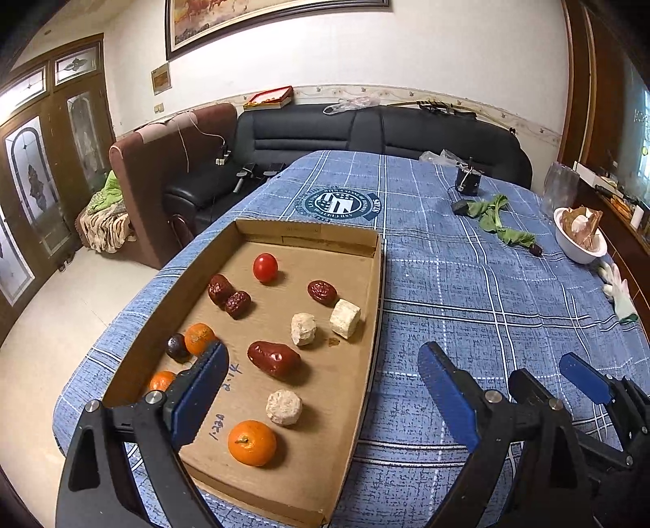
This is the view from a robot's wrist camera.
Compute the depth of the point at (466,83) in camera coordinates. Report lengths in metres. 0.969 metres.
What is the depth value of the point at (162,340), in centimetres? 21.3 centimetres.
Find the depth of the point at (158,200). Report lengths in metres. 1.192 metres.
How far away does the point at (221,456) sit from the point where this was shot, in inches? 5.6 inches.
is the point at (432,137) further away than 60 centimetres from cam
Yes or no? Yes.
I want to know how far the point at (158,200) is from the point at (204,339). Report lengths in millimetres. 1406 millimetres.
